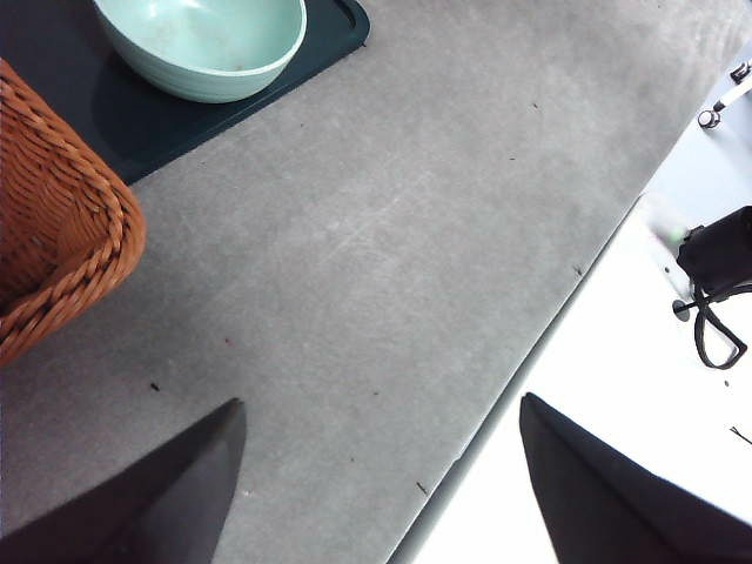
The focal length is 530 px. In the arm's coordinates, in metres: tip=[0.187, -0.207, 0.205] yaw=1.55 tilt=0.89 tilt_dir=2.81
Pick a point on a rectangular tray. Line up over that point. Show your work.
Rectangular tray: pixel (139, 128)
Spot straight below the gripper: (264, 492)
Offset right in the image ≈ -0.095 m
Offset up in the image ≈ 0.198 m
Image right, in the arm's axes = (cos(yaw), sin(yaw)) = (cos(1.55), sin(1.55)) = (0.021, 1.000)
Image up, in the arm's axes = (-sin(yaw), cos(yaw)) = (-1.000, 0.021)
Move = offset right × image right + offset up × image up = -0.095 × (0.021, 1.000) + 0.198 × (-1.000, 0.021) = (-0.200, -0.091) m
New position = tip + move = (0.187, -0.207) + (-0.200, -0.091) = (-0.013, -0.298) m
Distance to move = √((-0.200)² + (-0.091)²) = 0.220 m
Lined up before the move (within 0.02 m)? 0.220 ≥ 0.02, so no
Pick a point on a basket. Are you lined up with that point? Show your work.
Basket: pixel (72, 220)
Spot straight below the gripper: (264, 492)
Offset right in the image ≈ -0.106 m
Offset up in the image ≈ 0.111 m
Image right, in the arm's axes = (cos(yaw), sin(yaw)) = (cos(1.55), sin(1.55)) = (0.021, 1.000)
Image up, in the arm's axes = (-sin(yaw), cos(yaw)) = (-1.000, 0.021)
Move = offset right × image right + offset up × image up = -0.106 × (0.021, 1.000) + 0.111 × (-1.000, 0.021) = (-0.113, -0.104) m
New position = tip + move = (0.187, -0.207) + (-0.113, -0.104) = (0.074, -0.311) m
Distance to move = √((-0.113)² + (-0.104)²) = 0.154 m
Lined up (within 0.02 m)? 0.154 ≥ 0.02, so no
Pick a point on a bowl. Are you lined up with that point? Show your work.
Bowl: pixel (215, 52)
Spot straight below the gripper: (264, 492)
Offset right in the image ≈ -0.061 m
Offset up in the image ≈ 0.274 m
Image right, in the arm's axes = (cos(yaw), sin(yaw)) = (cos(1.55), sin(1.55)) = (0.021, 1.000)
Image up, in the arm's axes = (-sin(yaw), cos(yaw)) = (-1.000, 0.021)
Move = offset right × image right + offset up × image up = -0.061 × (0.021, 1.000) + 0.274 × (-1.000, 0.021) = (-0.275, -0.055) m
New position = tip + move = (0.187, -0.207) + (-0.275, -0.055) = (-0.088, -0.262) m
Distance to move = √((-0.275)² + (-0.055)²) = 0.280 m
Lined up (within 0.02 m)? 0.280 ≥ 0.02, so no
